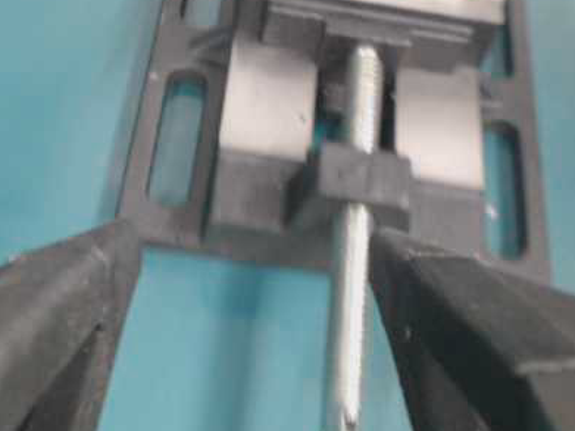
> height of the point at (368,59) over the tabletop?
It's 4.4 centimetres up.
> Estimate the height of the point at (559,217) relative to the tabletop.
It's 0.0 centimetres up.
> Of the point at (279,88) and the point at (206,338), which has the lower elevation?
The point at (206,338) is lower.
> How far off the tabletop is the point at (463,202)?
Its height is 2.7 centimetres.
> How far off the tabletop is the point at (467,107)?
Its height is 2.7 centimetres.
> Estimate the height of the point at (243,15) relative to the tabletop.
It's 3.6 centimetres up.
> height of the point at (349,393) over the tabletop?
It's 4.8 centimetres up.
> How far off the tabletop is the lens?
It's 30.9 centimetres up.
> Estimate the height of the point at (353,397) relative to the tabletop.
It's 4.8 centimetres up.
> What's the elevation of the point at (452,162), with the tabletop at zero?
Its height is 2.8 centimetres.
